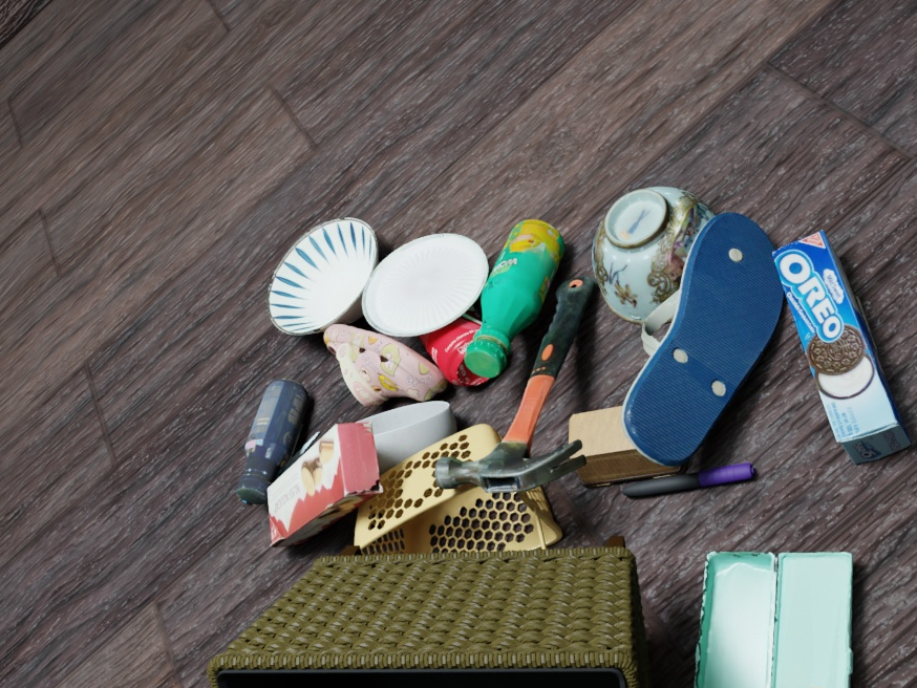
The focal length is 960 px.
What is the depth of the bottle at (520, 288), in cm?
107.9
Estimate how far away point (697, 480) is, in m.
0.927
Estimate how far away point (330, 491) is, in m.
1.004
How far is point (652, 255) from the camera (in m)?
0.995
